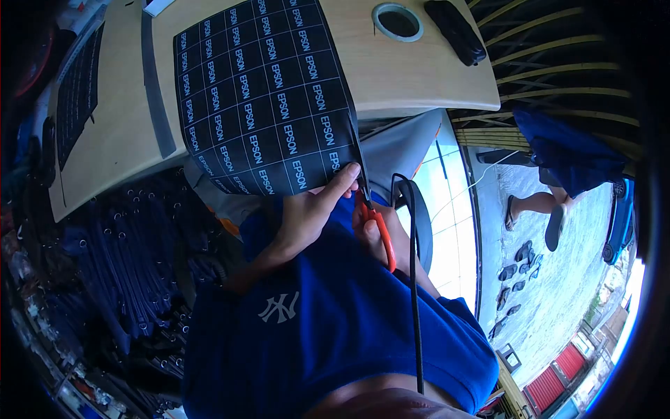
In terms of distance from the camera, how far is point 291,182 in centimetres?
23.1

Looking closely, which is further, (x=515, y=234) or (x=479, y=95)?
(x=515, y=234)

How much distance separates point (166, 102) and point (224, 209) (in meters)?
0.330

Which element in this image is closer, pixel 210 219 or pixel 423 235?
pixel 423 235

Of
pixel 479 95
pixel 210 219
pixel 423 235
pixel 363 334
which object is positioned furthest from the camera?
pixel 210 219

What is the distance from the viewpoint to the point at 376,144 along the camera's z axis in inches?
18.28

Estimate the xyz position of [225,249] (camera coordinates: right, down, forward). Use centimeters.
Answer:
(-30.5, 12.1, 62.0)

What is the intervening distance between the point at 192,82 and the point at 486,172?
53.99 inches

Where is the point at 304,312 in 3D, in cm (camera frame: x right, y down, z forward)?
(-1.8, 10.2, 20.0)

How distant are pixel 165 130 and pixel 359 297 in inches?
12.96

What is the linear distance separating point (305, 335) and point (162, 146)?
0.292 m

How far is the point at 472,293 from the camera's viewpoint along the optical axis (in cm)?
121.0

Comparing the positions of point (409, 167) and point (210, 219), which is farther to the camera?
point (210, 219)

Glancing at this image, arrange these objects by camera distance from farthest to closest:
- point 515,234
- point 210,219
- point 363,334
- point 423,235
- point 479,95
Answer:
point 515,234 > point 210,219 > point 423,235 > point 479,95 > point 363,334

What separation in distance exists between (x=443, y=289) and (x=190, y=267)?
143.0 centimetres

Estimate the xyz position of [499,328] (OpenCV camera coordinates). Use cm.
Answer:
(184.7, 122.0, 139.3)

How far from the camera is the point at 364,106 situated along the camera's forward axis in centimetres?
21.9

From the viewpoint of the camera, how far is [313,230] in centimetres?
24.2

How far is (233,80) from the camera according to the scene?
20.4cm

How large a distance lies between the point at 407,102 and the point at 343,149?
0.100m

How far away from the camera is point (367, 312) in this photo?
205 millimetres

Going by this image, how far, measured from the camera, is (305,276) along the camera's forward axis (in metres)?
0.252

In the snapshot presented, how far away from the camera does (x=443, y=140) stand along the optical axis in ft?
3.027
